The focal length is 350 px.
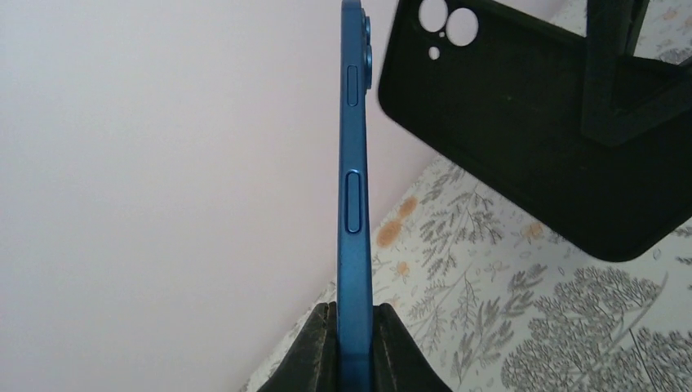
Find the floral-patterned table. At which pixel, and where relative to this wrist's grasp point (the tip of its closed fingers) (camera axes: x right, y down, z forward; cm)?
(505,327), offset (11.3, 6.1, 15.9)

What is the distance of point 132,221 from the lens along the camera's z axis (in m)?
0.383

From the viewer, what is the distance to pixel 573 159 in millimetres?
149

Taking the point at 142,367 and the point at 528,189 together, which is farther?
the point at 142,367

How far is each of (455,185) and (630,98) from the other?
10.46 inches

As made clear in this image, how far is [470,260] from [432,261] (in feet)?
0.148

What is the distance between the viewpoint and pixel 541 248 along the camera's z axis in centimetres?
27.0

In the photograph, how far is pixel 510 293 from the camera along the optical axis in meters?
0.267

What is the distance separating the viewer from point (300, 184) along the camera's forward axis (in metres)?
0.427

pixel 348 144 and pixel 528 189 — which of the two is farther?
pixel 528 189

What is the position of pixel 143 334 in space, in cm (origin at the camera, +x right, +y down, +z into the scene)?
(-25.0, 17.0, 42.8)

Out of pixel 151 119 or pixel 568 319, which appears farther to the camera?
pixel 151 119

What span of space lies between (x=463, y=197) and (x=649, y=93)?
0.817 ft

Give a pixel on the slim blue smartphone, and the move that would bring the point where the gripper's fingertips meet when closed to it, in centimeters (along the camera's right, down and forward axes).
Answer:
[356,204], offset (0.0, -3.2, -0.7)

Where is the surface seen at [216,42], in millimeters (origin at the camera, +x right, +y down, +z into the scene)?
(-131, -153, 353)

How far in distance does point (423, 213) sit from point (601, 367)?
230 mm

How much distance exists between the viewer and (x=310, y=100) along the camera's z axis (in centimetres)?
39.9

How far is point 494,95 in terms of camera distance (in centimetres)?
16.1

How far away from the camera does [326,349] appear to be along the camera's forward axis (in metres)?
0.067
